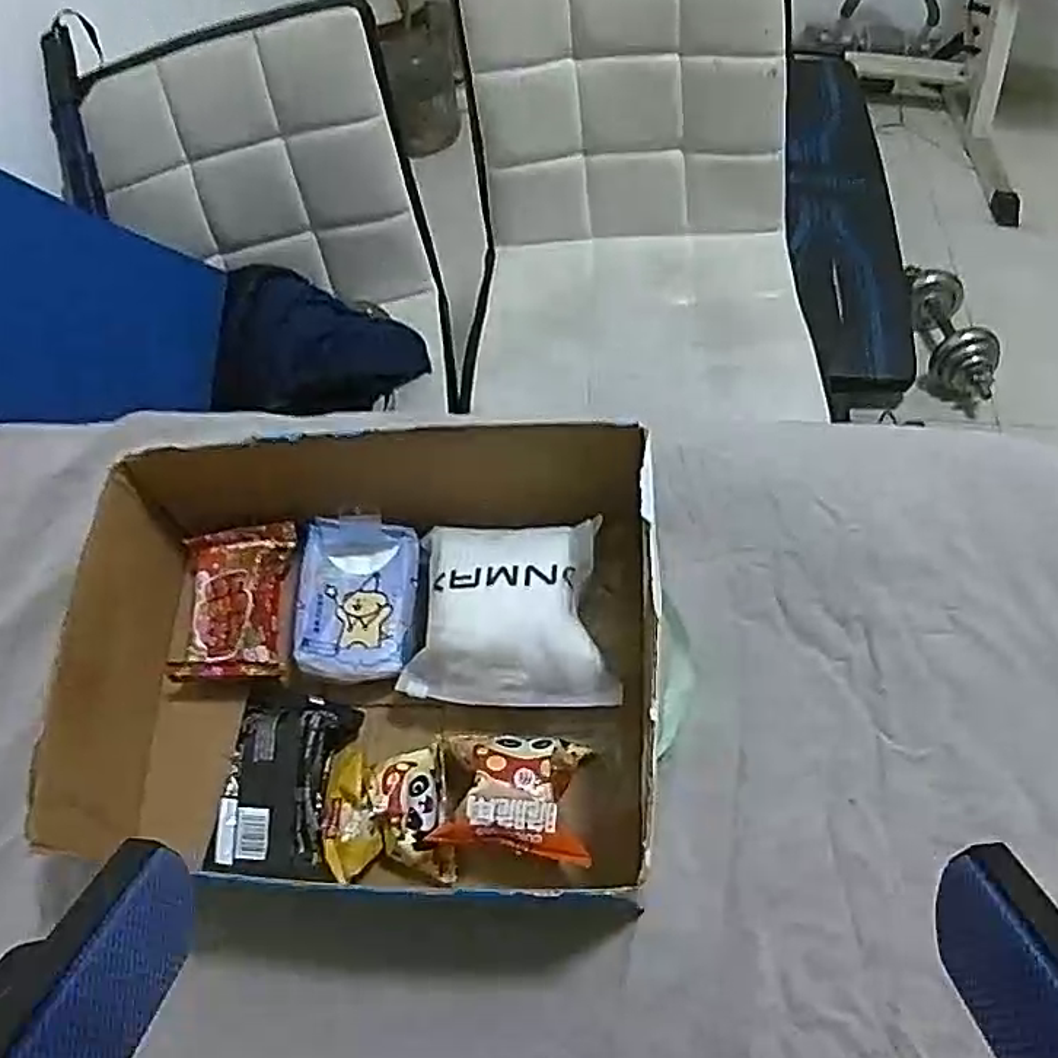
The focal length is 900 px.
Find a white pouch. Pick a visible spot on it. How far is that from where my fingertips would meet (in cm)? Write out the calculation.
Where the fingertips would meet: pixel (561, 839), depth ≈ 12.9 cm
White pouch: pixel (516, 605), depth ≈ 49.4 cm
Forward = object depth − fingertip depth = 49.4 − 12.9 = 36.5 cm
Right of the fingertips ≈ -2.1 cm
Down from the fingertips ≈ -2.9 cm
Total distance = √(forward² + right² + down²) = √(36.5² + (-2.1)² + (-2.9)²) = 36.7 cm
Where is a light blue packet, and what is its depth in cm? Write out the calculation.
Location: (359, 601)
Opposite edges: (348, 682), (367, 516)
Apparent size = √((367 − 348)² + (682 − 516)²) = 167 px
Real size ≈ 10.4 cm
Distance = focal length × real size ÷ apparent size = 900 × 10.4 ÷ 167 = 56.0 cm
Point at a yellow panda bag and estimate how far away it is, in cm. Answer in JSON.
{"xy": [394, 802], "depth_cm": 46.8}
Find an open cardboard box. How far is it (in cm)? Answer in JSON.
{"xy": [86, 679], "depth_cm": 48.6}
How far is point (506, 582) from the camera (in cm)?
50.0
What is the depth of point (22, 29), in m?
0.74
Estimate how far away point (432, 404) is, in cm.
103.1
